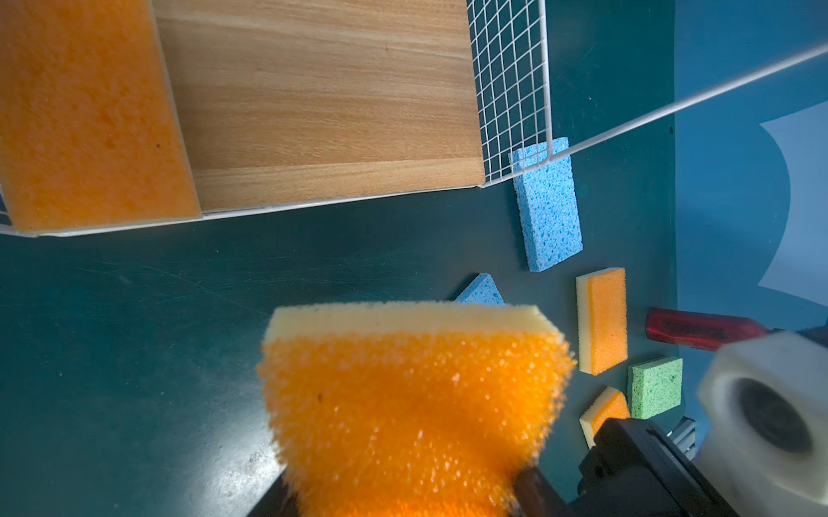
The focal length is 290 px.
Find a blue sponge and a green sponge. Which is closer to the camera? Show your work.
Blue sponge: pixel (544, 187), depth ~ 29.7 cm
Green sponge: pixel (653, 392), depth ~ 42.8 cm
Comparison: 29.7 < 42.8
Closer to the camera: blue sponge
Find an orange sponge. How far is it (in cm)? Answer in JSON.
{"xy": [93, 157], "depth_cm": 13.5}
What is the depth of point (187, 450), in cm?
18.9
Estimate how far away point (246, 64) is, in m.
0.175
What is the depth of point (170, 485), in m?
0.186
